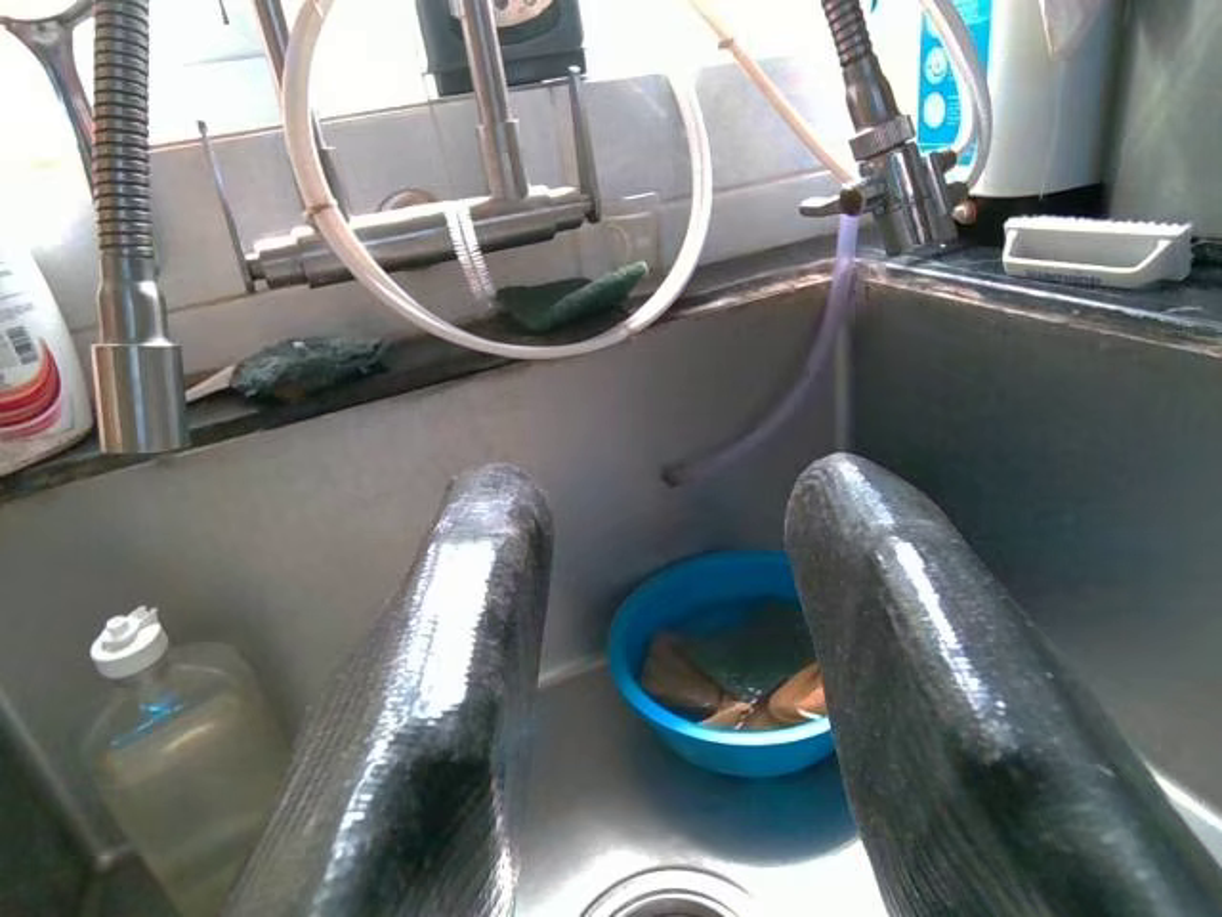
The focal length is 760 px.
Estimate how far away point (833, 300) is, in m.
0.471
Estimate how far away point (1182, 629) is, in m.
0.326
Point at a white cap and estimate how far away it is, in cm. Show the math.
Location: (134, 640)
Edges: (117, 617), (138, 671)
Span in the image = sqrt((138 - 117)^2 + (671 - 617)^2) = 58 px
Real span ≈ 2.5 cm
Depth = focal length * real span / span in the image = 760 * 2.5 / 58 = 32.8 cm
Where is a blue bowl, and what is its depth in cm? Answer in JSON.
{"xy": [676, 597], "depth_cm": 48.1}
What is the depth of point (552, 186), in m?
0.424
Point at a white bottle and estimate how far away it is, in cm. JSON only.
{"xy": [184, 749], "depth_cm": 33.7}
